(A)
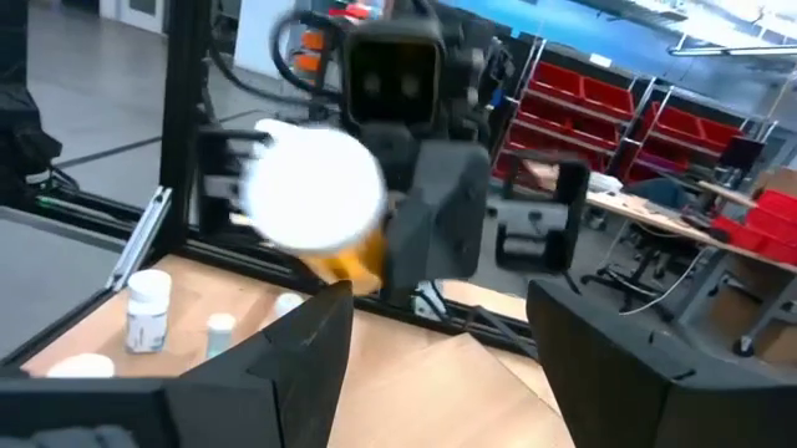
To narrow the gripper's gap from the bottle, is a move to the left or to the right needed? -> left
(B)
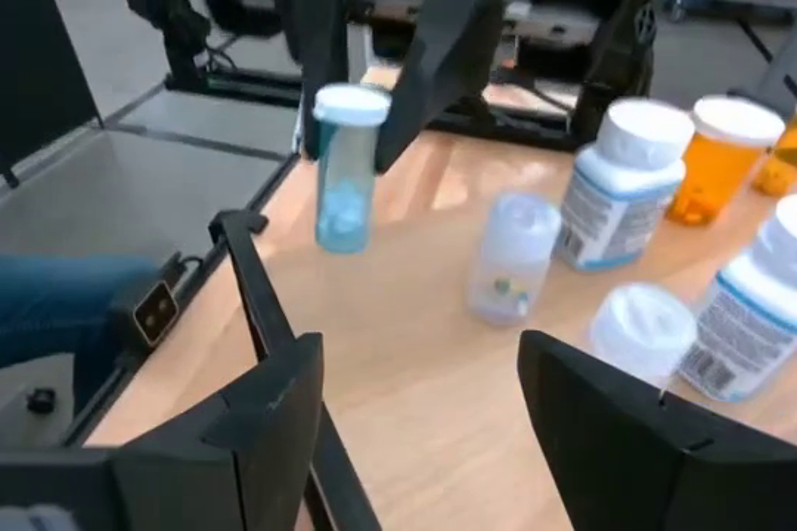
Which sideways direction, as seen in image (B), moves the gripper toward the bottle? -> right
